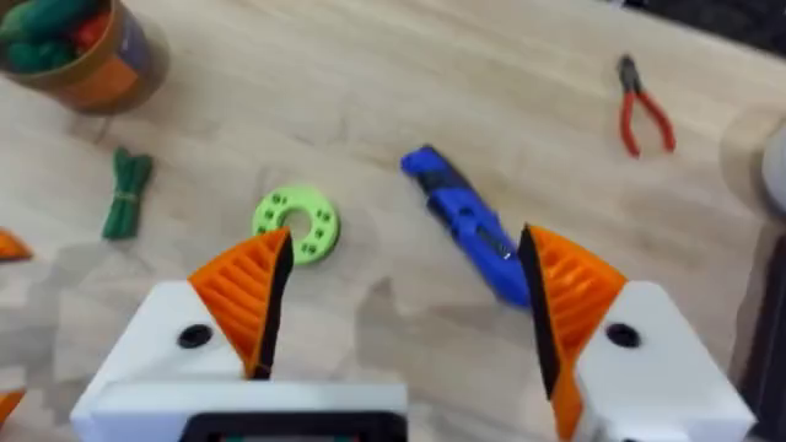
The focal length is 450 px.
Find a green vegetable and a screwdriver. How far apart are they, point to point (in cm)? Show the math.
Green vegetable: at (127, 190), depth ≈ 48.0 cm
Screwdriver: at (467, 227), depth ≈ 45.8 cm
Difference across the image ≈ 36.3 cm
Depth difference = 48.0 - 45.8 = 2.2 cm
Straight-line distance = √(difference across the image² + depth difference²) = √(36.3² + 2.2²) = 36.4 cm
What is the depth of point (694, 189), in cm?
52.0
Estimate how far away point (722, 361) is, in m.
0.477
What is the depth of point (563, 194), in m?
0.513
